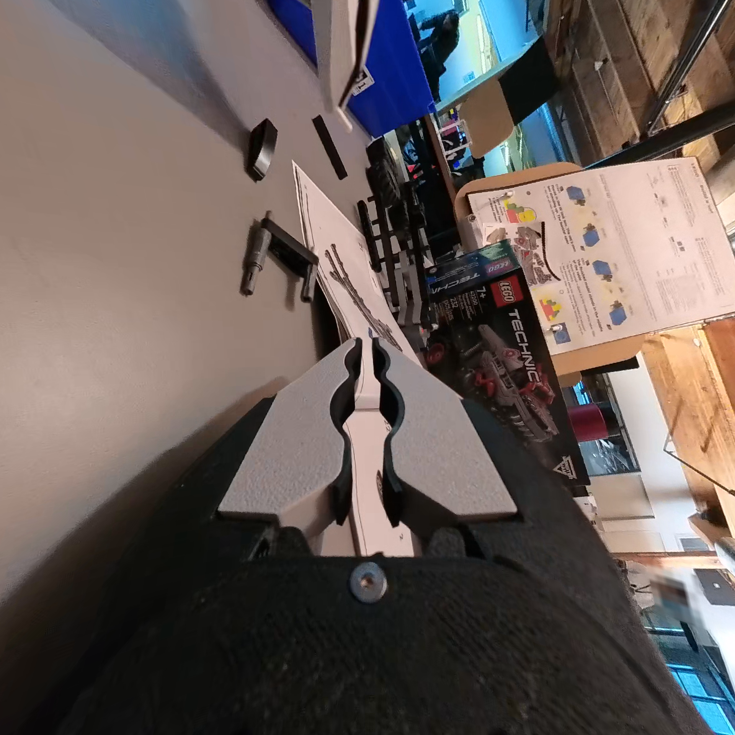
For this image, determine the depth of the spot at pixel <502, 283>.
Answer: ~36.3 cm
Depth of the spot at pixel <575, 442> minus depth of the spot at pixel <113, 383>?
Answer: ~26.3 cm
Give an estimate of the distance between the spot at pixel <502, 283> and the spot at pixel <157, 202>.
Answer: ~34.4 cm
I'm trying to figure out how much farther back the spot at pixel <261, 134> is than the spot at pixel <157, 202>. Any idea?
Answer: ~6.3 cm
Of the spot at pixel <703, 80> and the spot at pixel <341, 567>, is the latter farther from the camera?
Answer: No
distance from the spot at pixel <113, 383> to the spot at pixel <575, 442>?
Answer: ~41.7 cm
